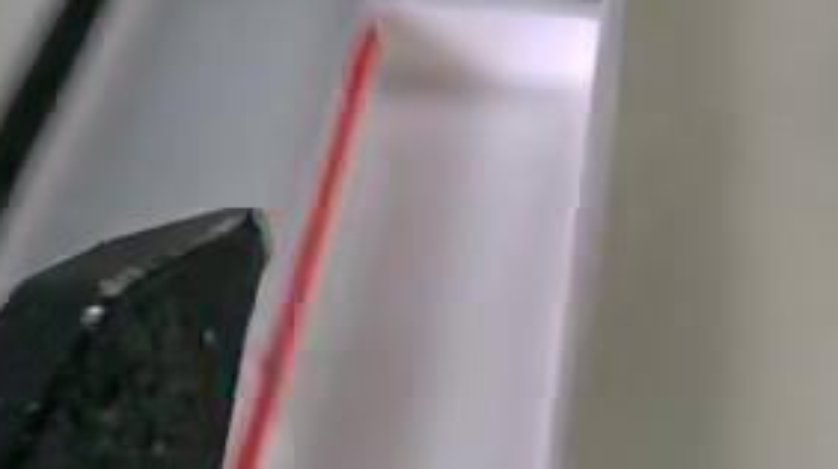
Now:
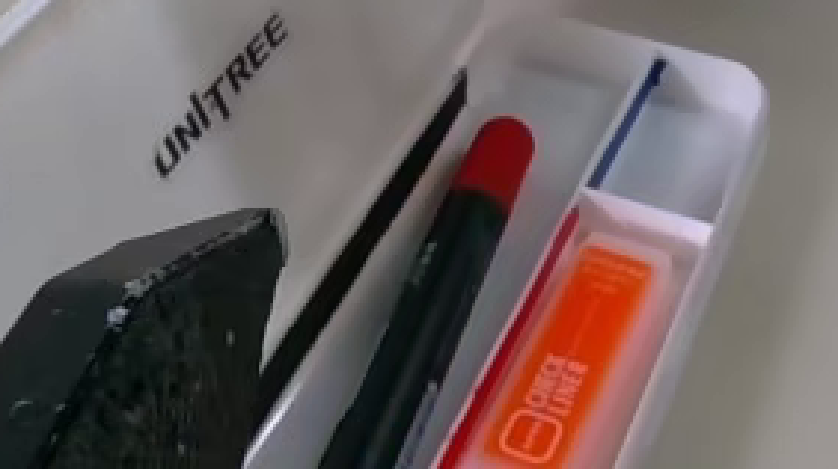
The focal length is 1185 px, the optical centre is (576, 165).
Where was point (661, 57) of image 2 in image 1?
out of view
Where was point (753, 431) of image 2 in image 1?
[725, 309]
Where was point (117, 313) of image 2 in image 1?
on the gripper
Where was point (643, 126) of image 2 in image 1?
out of view
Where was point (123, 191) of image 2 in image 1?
out of view
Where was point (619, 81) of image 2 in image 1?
out of view
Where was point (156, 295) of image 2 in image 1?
on the gripper
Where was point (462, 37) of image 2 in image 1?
out of view
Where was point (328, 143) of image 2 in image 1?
out of view
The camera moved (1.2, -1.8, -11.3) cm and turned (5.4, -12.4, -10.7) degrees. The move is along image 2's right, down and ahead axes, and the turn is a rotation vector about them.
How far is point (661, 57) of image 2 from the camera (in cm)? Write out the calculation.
Same point in image 1: out of view, so can't triangulate
Depth ≈ 34.0 cm
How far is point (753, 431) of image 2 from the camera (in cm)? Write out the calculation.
Same point in image 1: (725, 309)
Lens distortion: small
With the camera's turn undone = (725, 309) rotated by (-5.4, 12.4, 10.7) degrees = (958, 486)
Disparity in x = 958 − 753 = 205 px
Pixels from centre = 958 − 576 = 382 px
Depth = (focal length × move right − pixels from centre × move ahead) / disparity = (1185 × 1.2 − 382 × (-11.3)) / 205 = (1422 − (-4316.6)) / 205 = 5738.6 / 205 = 28.0 cm
